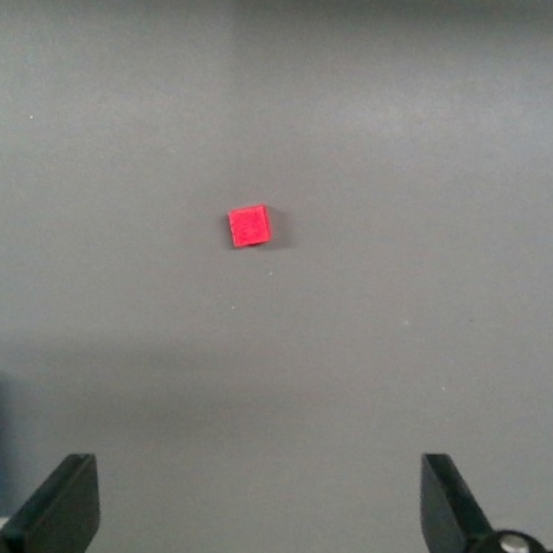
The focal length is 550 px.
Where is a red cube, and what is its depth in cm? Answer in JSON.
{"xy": [250, 228], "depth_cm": 56.2}
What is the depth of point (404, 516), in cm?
63.9
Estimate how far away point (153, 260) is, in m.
0.60
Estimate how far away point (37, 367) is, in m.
0.63
